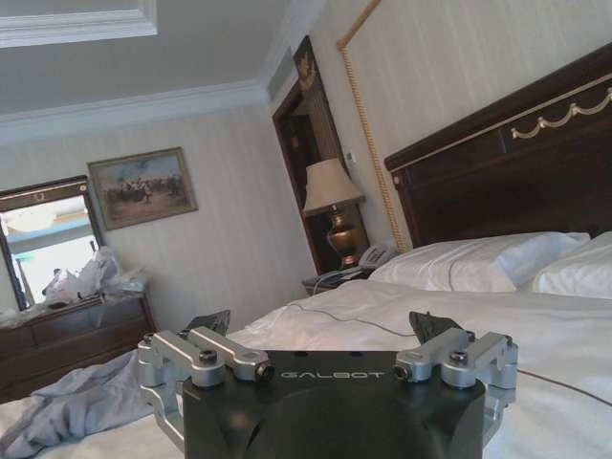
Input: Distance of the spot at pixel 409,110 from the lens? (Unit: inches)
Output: Around 76.1 in.
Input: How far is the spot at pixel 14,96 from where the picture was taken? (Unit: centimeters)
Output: It's roughly 275.8 cm from the lens.
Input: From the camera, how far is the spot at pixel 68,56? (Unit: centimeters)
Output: Maybe 250.2 cm.
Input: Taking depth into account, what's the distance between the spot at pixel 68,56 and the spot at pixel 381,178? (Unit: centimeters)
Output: Best guess: 224.2 cm.
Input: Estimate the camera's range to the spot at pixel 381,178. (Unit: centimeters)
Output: I'd estimate 231.8 cm.
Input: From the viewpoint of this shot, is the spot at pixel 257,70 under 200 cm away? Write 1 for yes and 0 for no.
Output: 0
